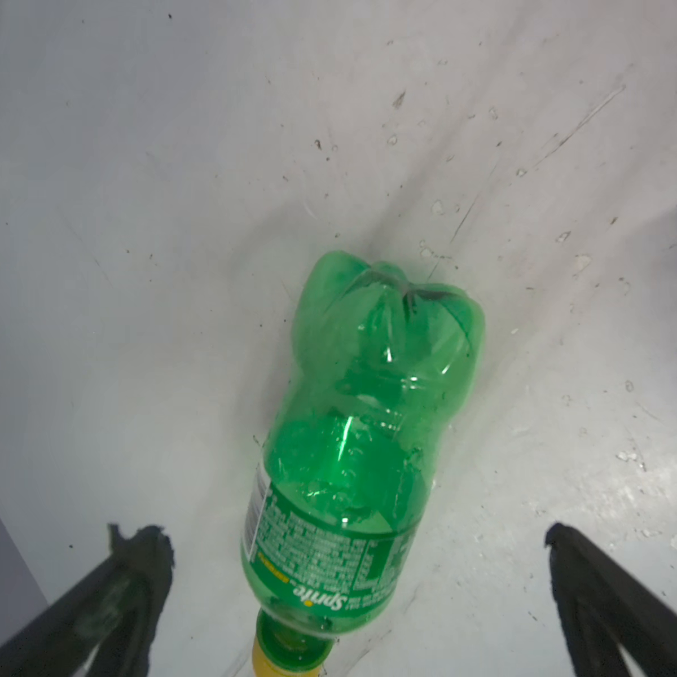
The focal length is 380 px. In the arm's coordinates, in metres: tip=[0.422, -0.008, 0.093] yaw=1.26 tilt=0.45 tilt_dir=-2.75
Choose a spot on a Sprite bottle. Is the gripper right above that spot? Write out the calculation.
Sprite bottle: pixel (357, 439)
Going straight down, the gripper lands at: (383, 502)
Offset right in the picture ≈ -0.009 m
Offset up in the picture ≈ 0.017 m
Picture right, in the arm's axes = (cos(yaw), sin(yaw)) = (cos(1.26), sin(1.26)) = (0.306, 0.952)
Picture up, in the arm's axes = (-sin(yaw), cos(yaw)) = (-0.952, 0.306)
Move = offset right * picture right + offset up * picture up = -0.009 * (0.306, 0.952) + 0.017 * (-0.952, 0.306) = (-0.019, -0.003) m
New position = tip + move = (0.422, -0.008) + (-0.019, -0.003) = (0.403, -0.011) m
Distance to move = sqrt((-0.019)^2 + (-0.003)^2) = 0.019 m
Lined up (within 0.02 m)? 0.019 < 0.02, so yes
